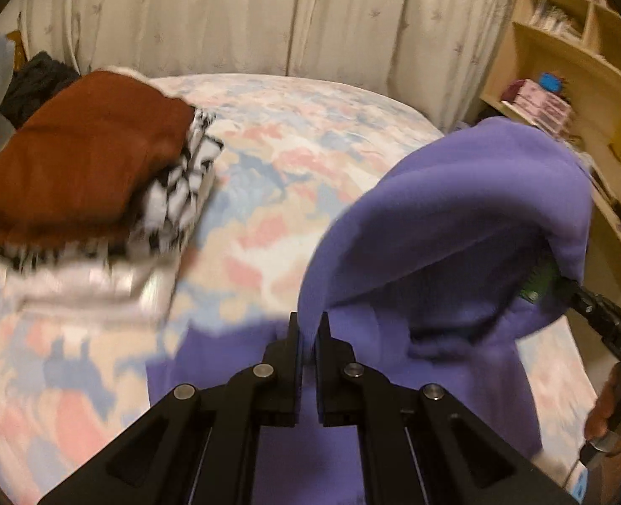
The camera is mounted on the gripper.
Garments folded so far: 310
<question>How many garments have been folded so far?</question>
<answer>So far, 310 garments have been folded.</answer>
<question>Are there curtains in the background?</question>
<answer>Yes, there are.</answer>
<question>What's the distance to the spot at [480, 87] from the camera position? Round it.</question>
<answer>97 cm</answer>
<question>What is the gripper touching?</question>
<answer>The gripper's jaws are at a piece of purple fabric, though it's unclear whether they are gripping it.</answer>
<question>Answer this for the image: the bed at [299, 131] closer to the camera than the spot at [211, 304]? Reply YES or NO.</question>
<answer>NO</answer>
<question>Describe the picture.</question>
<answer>A gripper is over a bed with a pastel patterned cover, where a purple cloth is being handled near a stack of folded fabrics, with curtains and wooden shelves behind.</answer>
